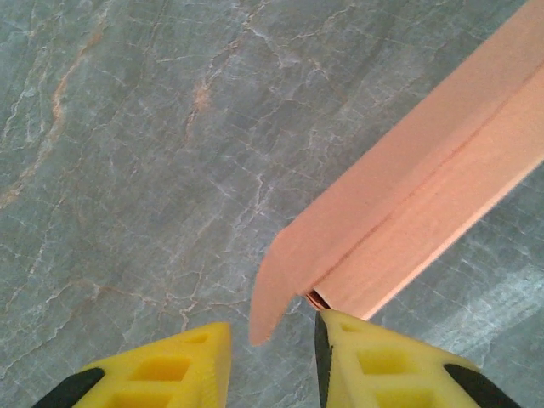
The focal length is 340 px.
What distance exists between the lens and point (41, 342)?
0.240 metres

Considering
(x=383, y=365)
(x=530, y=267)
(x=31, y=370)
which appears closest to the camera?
(x=383, y=365)

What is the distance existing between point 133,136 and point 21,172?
94 millimetres

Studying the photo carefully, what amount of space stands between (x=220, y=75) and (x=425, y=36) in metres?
0.143

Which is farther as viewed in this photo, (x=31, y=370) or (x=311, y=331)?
(x=31, y=370)

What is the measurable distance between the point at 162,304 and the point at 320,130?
16.3 cm

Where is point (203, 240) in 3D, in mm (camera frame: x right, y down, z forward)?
(-45, 24, 232)

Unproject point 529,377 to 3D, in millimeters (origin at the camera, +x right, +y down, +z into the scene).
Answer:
(159, 105, 202)

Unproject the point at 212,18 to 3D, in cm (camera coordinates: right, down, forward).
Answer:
(-4.0, -13.7, 24.4)

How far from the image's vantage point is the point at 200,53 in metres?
0.243

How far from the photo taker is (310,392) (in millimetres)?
216

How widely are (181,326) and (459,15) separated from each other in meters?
0.283

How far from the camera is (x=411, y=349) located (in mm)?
69

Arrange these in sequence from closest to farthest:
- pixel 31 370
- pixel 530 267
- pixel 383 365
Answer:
pixel 383 365 < pixel 530 267 < pixel 31 370

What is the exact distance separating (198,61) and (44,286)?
199 millimetres

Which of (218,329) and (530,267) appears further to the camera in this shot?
(530,267)

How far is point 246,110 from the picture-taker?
235mm

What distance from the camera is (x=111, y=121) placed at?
24.7 centimetres

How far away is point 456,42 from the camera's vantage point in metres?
0.222

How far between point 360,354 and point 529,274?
19.9 cm

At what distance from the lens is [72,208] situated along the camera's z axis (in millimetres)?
245

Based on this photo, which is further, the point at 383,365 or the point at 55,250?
the point at 55,250

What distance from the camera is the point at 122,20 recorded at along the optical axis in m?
0.252
